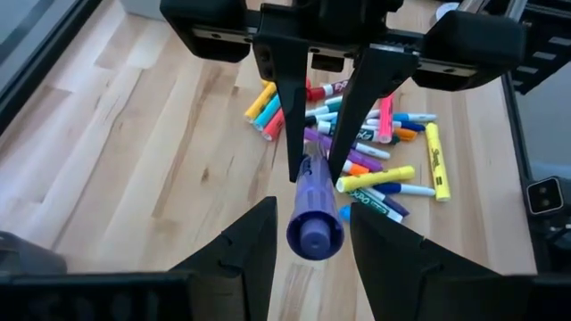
Were both items moved onto the same ray from the camera without changing their distances, which would be the occluded one, the purple marker near (316,235) or the purple highlighter near (312,135)? -> the purple highlighter
With two side-by-side cameras at this spot, which would have the smaller pixel offset between views: the purple marker near (316,235) or the purple highlighter near (312,135)? -> the purple highlighter
